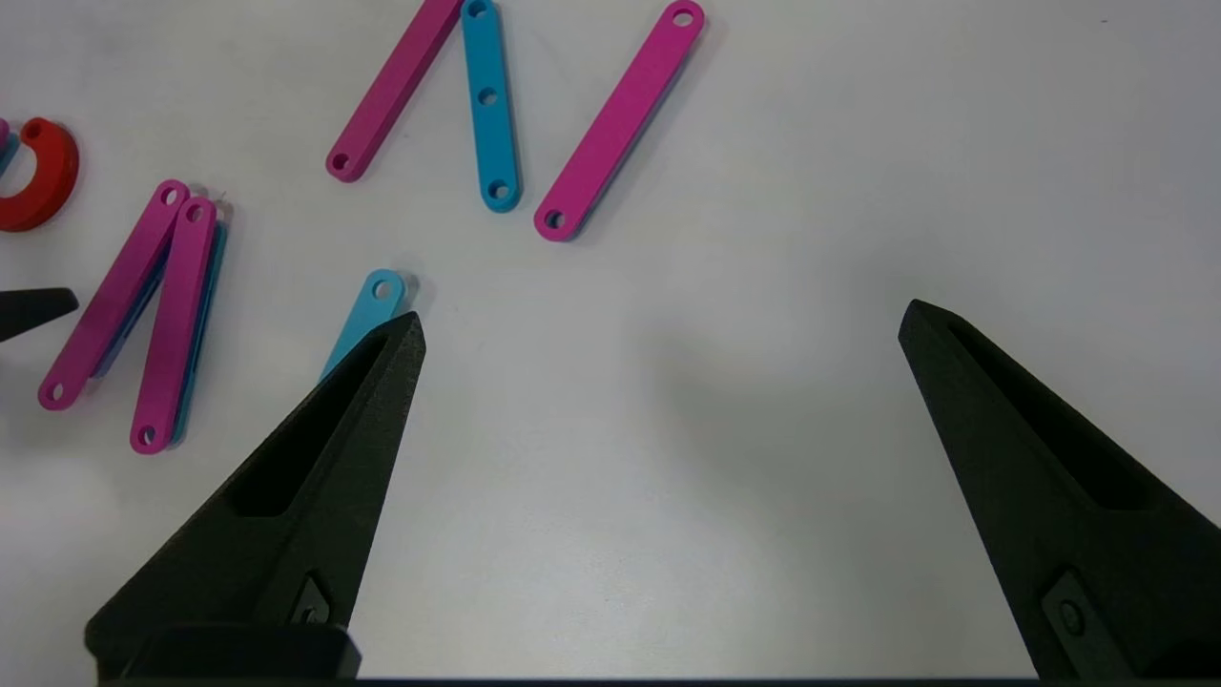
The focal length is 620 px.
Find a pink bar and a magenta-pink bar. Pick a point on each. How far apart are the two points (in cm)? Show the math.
Pink bar: at (82, 354), depth ≈ 30.8 cm
Magenta-pink bar: at (608, 141), depth ≈ 28.0 cm
Offset in the image plane ≈ 28.0 cm
Depth offset = 30.8 - 28.0 = 2.8 cm
Distance = sqrt(offset in the image plane^2 + depth offset^2) = sqrt(28.0^2 + 2.8^2) = 28.1 cm
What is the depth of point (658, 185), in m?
0.285
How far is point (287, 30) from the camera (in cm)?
34.0
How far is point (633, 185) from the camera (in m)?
0.287
